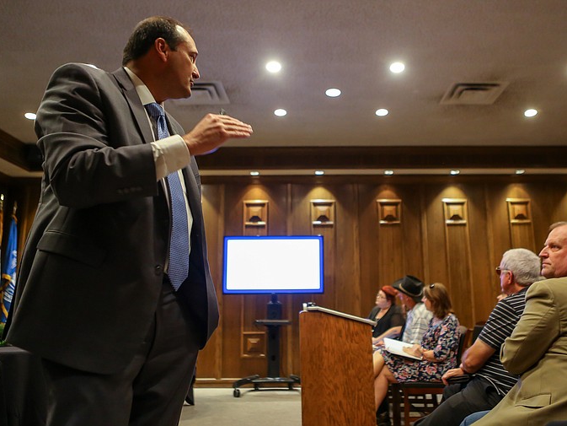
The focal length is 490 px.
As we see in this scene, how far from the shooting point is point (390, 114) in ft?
17.9

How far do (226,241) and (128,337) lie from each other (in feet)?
18.4

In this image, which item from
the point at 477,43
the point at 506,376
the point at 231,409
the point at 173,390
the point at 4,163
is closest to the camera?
the point at 173,390

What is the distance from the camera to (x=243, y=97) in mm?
5078

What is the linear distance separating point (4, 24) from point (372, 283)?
5.00 m

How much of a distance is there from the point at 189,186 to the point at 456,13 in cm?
313

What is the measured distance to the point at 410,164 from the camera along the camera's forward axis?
21.6 feet

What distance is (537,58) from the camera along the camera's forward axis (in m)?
4.19

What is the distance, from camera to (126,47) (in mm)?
1224

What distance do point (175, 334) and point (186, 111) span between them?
4.67m

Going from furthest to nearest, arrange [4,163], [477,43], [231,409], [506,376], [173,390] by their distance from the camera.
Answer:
[4,163] → [231,409] → [477,43] → [506,376] → [173,390]

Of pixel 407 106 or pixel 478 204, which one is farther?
pixel 478 204

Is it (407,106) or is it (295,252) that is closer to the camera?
(407,106)

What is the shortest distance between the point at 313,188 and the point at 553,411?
554cm

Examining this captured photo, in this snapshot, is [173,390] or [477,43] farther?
[477,43]

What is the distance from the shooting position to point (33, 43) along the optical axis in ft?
13.2

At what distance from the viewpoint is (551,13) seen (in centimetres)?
354

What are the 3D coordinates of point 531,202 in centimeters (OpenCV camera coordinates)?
(355, -16, 683)

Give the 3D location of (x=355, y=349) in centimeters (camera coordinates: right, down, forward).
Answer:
(45, 85, 303)

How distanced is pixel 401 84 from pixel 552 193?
359 centimetres

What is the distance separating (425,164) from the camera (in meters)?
6.56

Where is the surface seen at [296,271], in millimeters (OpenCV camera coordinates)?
(176, 753, 6307)

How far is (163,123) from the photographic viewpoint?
48.3 inches
